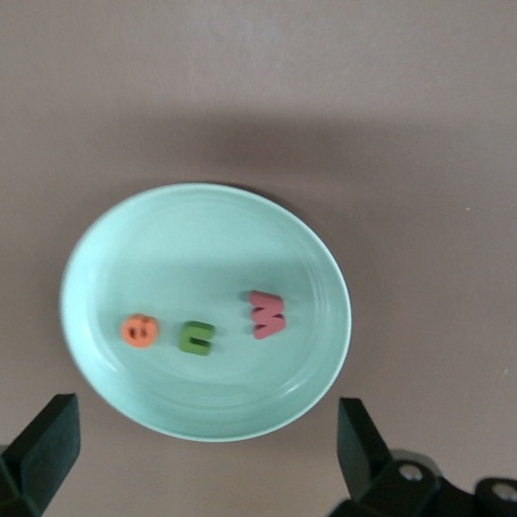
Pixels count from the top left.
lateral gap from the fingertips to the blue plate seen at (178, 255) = left 0.03 m
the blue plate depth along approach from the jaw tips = 0.15 m
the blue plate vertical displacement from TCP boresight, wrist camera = up 0.04 m
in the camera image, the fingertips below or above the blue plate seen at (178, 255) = below
